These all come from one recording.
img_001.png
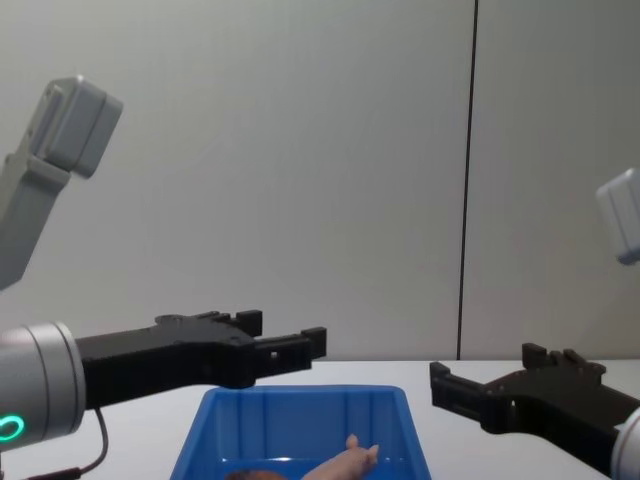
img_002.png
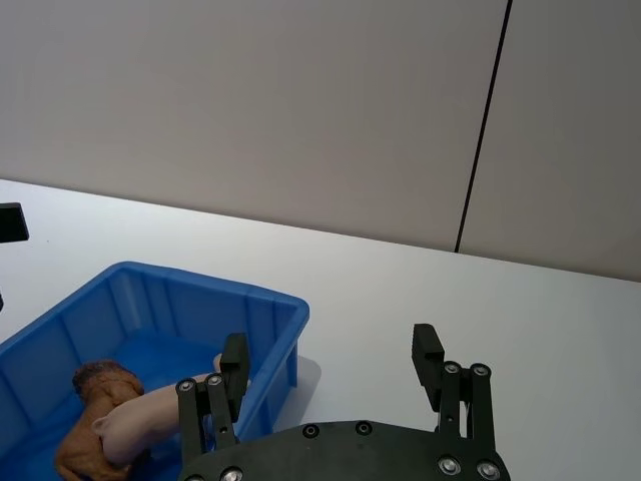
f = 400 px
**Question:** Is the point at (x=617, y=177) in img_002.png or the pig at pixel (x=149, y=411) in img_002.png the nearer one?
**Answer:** pig at pixel (x=149, y=411) in img_002.png

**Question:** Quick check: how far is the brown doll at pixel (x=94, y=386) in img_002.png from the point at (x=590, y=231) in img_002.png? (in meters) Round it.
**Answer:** 0.50

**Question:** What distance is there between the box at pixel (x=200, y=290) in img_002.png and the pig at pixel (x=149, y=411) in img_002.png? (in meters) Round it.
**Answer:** 0.10

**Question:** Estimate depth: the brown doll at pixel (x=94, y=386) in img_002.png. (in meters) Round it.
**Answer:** 0.27

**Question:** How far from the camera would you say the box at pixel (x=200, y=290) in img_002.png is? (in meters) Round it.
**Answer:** 0.32

